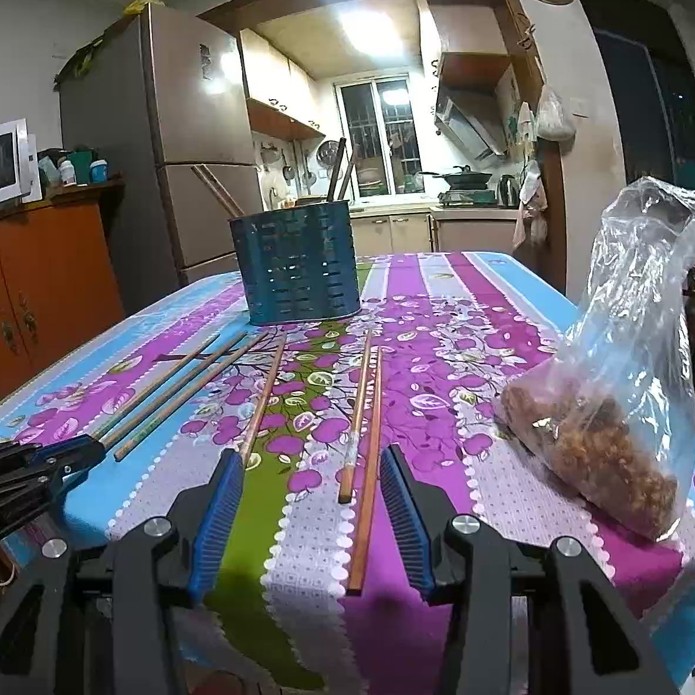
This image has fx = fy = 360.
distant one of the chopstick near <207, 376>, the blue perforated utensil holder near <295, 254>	the blue perforated utensil holder
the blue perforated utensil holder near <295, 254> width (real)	6 inches
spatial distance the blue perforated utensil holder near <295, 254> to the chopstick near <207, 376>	7 inches
